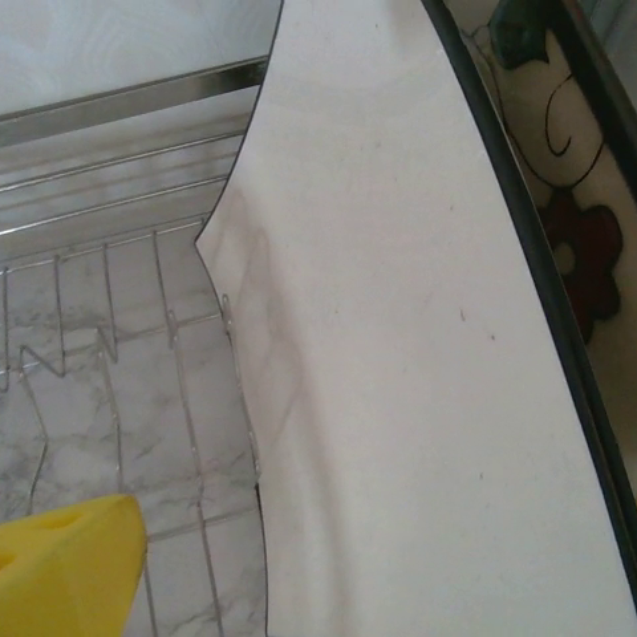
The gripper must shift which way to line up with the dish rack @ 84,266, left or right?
Left
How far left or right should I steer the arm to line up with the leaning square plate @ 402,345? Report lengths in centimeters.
Right 0.6 centimetres
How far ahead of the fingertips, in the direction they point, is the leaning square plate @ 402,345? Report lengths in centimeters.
5.9 centimetres
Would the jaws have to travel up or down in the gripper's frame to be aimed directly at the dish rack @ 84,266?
Down
